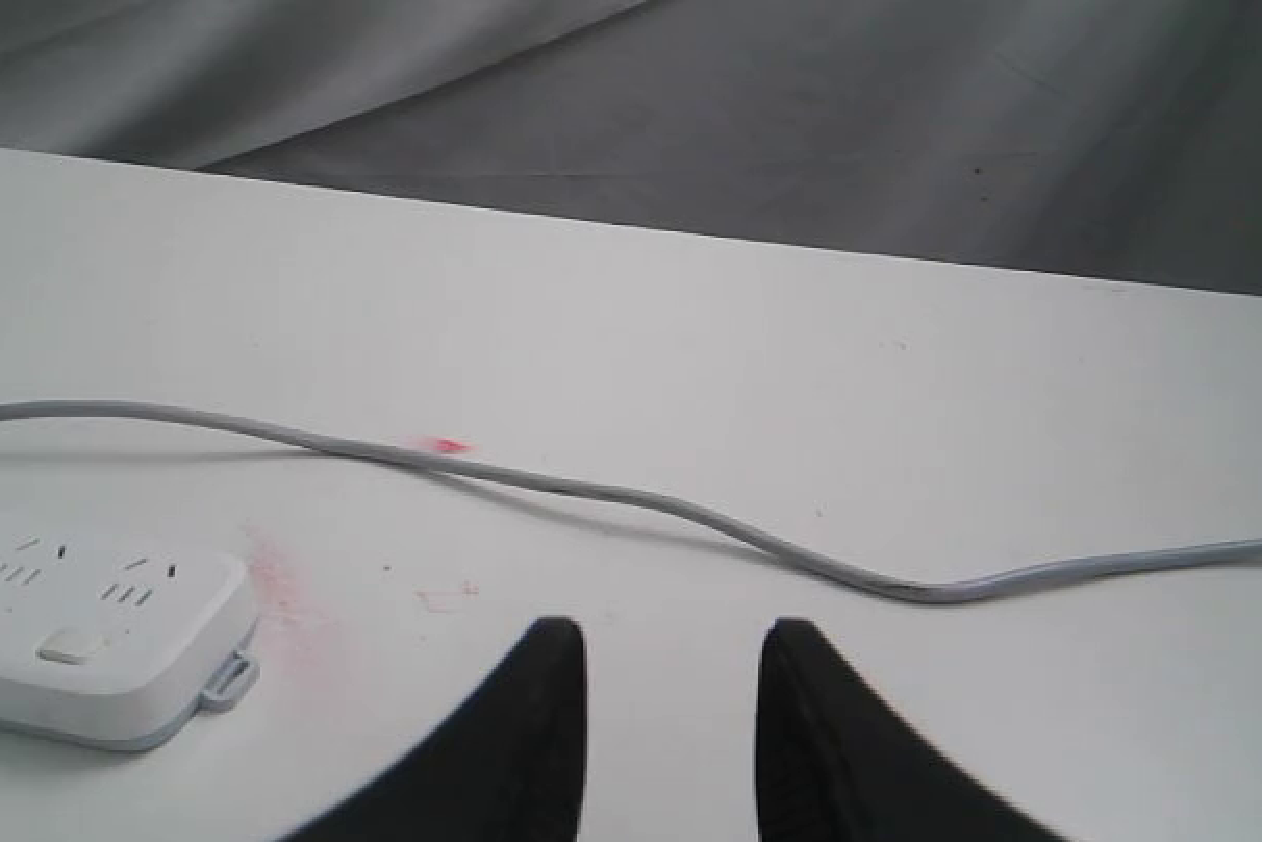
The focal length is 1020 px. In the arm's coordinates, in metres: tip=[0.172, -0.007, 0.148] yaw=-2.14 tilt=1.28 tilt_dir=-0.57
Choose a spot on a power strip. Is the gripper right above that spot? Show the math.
Power strip: at (123, 634)
Going straight down, the gripper lands: below the image
Offset right in the image ≈ -0.163 m
Offset up in the image ≈ 0.146 m
Image right, in the arm's axes = (cos(yaw), sin(yaw)) = (cos(-2.14), sin(-2.14)) = (-0.539, -0.842)
Image up, in the arm's axes = (-sin(yaw), cos(yaw)) = (0.842, -0.539)
Move = offset right × image right + offset up × image up = -0.163 × (-0.539, -0.842) + 0.146 × (0.842, -0.539) = (0.211, 0.059) m
New position = tip + move = (0.172, -0.007) + (0.211, 0.059) = (0.383, 0.052) m
Length of the move = √(0.211² + 0.059²) = 0.219 m
Lined up (within 0.02 m)? 0.219 ≥ 0.02, so no
